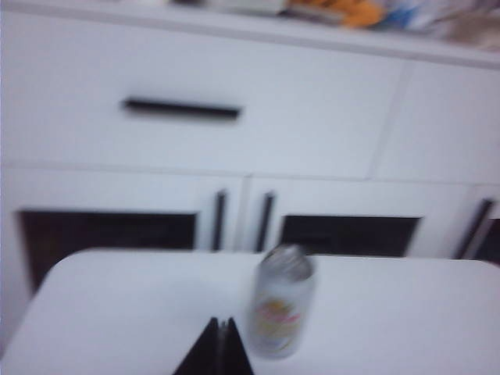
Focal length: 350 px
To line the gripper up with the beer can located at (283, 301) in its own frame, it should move 3.5 cm right and 18.9 cm down.
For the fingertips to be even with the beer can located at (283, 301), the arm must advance 19.0 cm.
